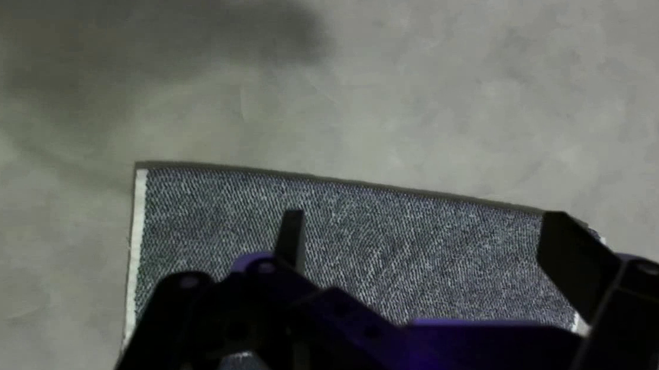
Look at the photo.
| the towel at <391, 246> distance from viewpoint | 15 inches |
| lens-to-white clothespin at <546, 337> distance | Not found |
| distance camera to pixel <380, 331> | 3 inches |
